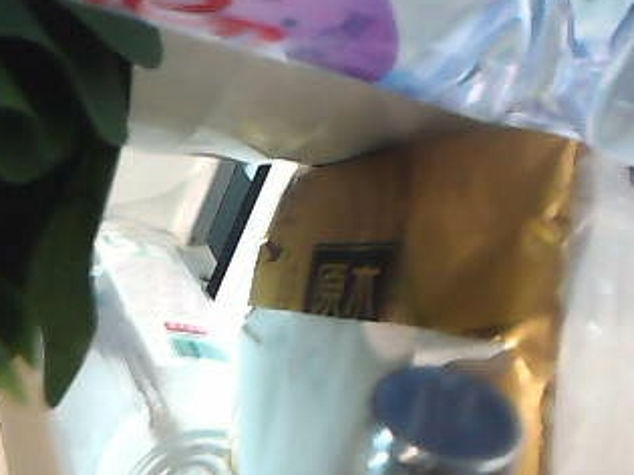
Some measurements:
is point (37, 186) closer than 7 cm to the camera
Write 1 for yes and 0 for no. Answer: 0
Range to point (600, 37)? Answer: 12.1 cm
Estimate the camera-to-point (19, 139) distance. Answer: 11.9 cm
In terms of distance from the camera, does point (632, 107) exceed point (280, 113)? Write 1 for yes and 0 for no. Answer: 0
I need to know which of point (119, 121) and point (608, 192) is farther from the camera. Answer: Point (608, 192)
